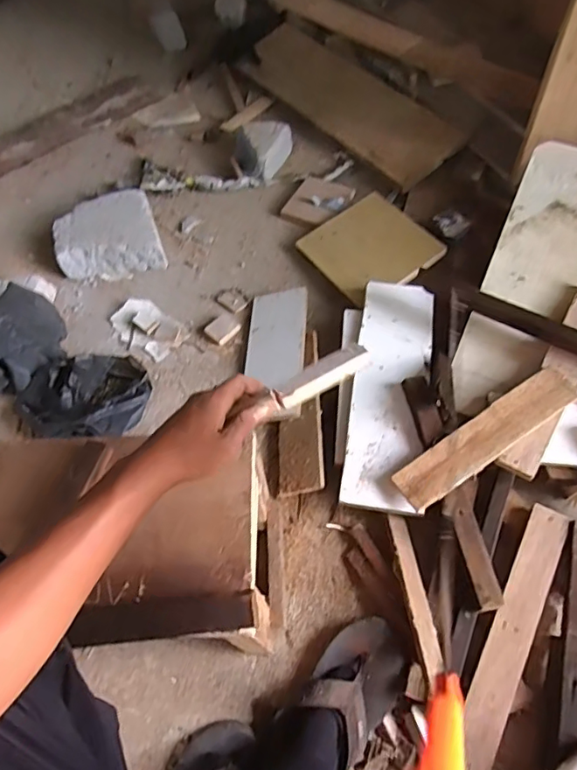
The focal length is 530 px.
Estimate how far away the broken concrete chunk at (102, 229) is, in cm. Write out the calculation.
Edge pixels: (53, 251), (155, 226)
Physical size ≈ 21.4 cm
Size in pixels = √((155 - 53)² + (251 - 226)²) = 105 px
Depth = focal length × physical size / size in pixels = 530 × 21.4 / 105 = 108.0 cm
